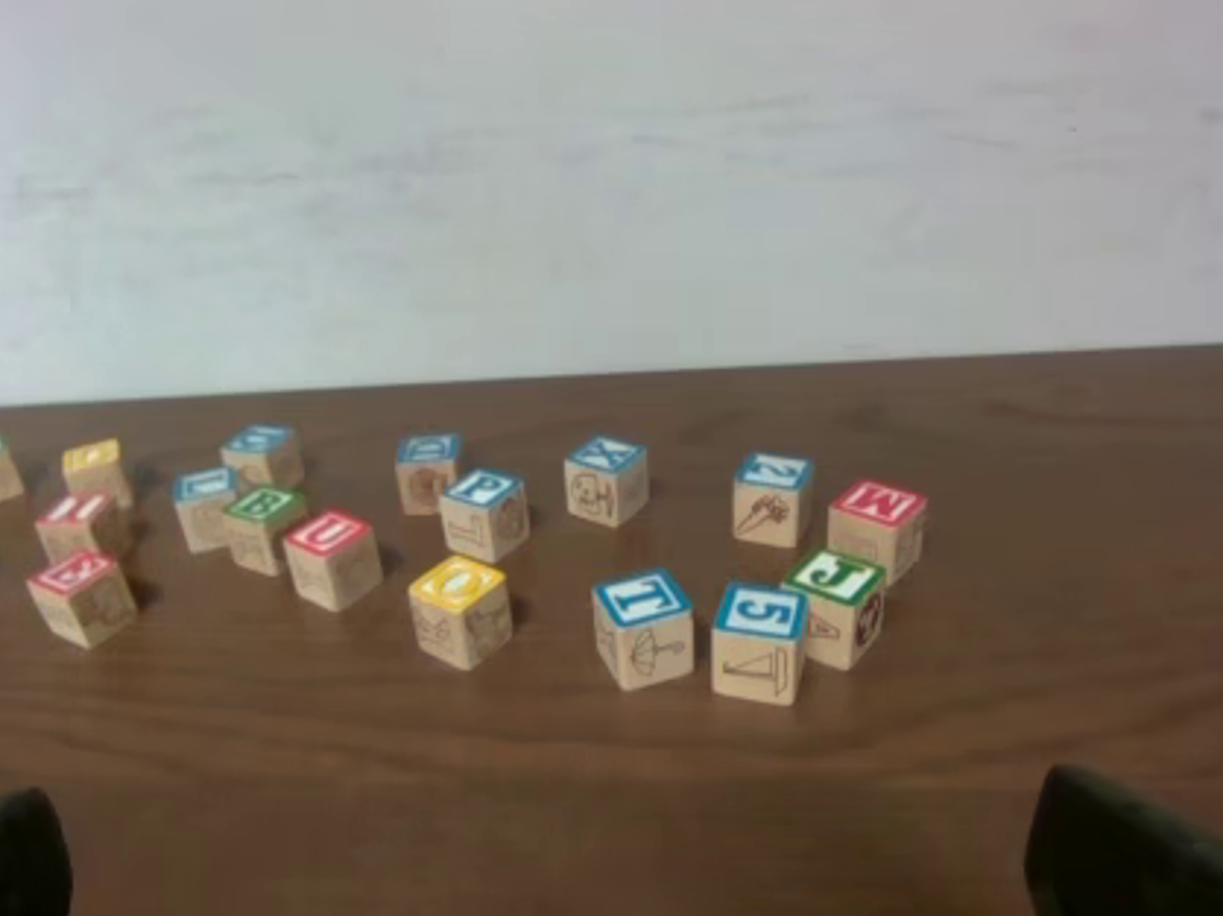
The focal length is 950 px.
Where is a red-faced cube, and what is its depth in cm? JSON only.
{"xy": [335, 557], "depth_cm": 41.2}
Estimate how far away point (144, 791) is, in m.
0.340
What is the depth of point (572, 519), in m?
0.465
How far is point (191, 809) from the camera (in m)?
0.331
